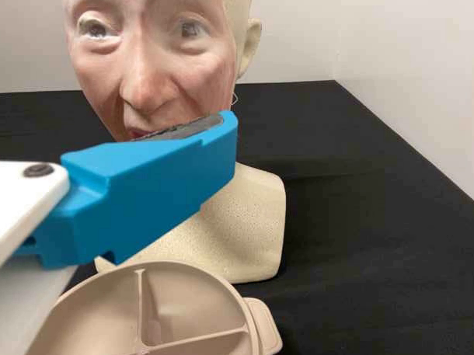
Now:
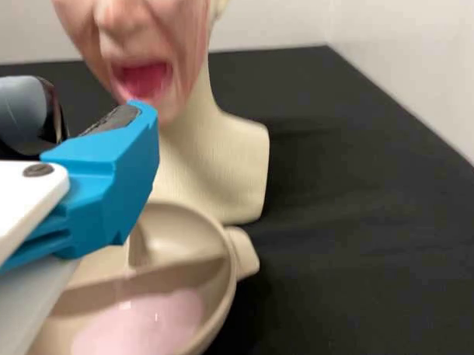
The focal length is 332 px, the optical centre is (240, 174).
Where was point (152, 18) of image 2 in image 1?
[179, 93]
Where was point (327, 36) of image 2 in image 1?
[334, 71]
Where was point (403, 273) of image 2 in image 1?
[432, 347]
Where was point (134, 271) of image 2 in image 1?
[147, 347]
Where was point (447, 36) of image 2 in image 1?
[461, 86]
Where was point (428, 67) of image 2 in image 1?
[442, 114]
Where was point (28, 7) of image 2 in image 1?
[38, 39]
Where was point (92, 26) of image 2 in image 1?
[117, 100]
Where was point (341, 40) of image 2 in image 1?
[348, 77]
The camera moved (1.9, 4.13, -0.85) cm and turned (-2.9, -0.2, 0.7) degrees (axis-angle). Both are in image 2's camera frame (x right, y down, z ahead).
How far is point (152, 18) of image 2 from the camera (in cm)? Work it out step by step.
Match in image 1: (179, 93)
Lens distortion: small
Corrected for the turn = (179, 93) rotated by (2.9, 0.2, -0.7) degrees = (178, 76)
Parallax in y = 76 − 18 = 58 px
Pixels from centre = 76 − 174 = -98 px
Depth = (focal length × move down − pixels from centre × move ahead) / parallax = (332 × 4.13 − (-98) × (-0.85)) / 58 = (1371.16 − 83.3) / 58 = 1287.86 / 58 = 22.2 cm
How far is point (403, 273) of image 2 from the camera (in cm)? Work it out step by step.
Match in image 1: (432, 347)
Lens distortion: small
Corrected for the turn = (432, 347) rotated by (2.9, 0.2, -0.7) degrees = (431, 324)
Parallax in y = 324 − 273 = 51 px
Pixels from centre = 324 − 174 = 150 px
Depth = (focal length × move down − pixels from centre × move ahead) / parallax = (332 × 4.13 − 150 × (-0.85)) / 51 = (1371.16 − (-127.5)) / 51 = 1498.66 / 51 = 29.4 cm
